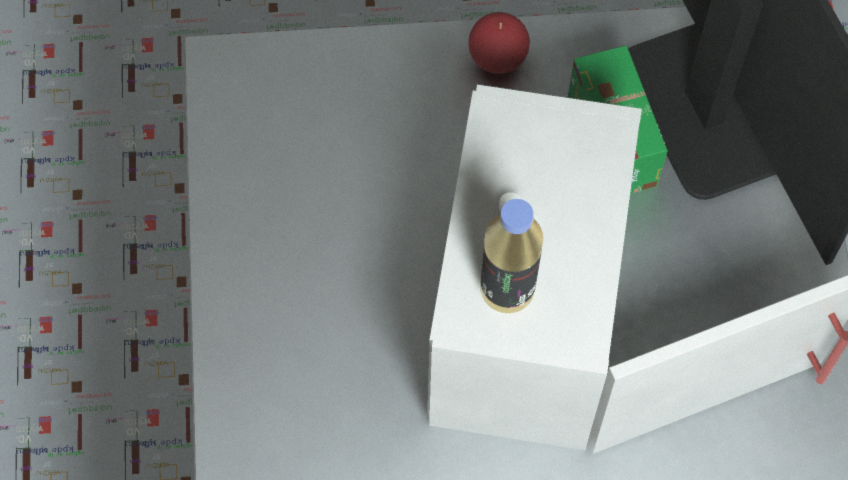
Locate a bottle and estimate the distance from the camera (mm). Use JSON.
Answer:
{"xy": [511, 258], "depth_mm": 1725}

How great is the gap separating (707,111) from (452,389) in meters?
0.491

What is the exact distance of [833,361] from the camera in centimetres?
195.0

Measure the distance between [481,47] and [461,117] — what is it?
88mm

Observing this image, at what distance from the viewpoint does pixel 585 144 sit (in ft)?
6.305

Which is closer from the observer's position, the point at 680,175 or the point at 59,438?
the point at 680,175

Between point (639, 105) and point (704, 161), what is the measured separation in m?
0.124

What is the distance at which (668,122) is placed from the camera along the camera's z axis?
86.55 inches

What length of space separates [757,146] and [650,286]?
22.3cm

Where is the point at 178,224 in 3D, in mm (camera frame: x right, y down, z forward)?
(-396, -25, 2967)

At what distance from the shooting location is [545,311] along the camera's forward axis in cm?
184.4

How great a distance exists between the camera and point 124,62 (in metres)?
3.089

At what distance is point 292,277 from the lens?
2.123m

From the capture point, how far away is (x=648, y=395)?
6.280ft

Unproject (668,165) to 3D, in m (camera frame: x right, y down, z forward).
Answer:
(0.291, -0.089, 2.186)

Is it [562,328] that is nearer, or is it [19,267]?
[562,328]

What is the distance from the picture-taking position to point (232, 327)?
2097 mm

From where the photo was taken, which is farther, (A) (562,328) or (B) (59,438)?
(B) (59,438)
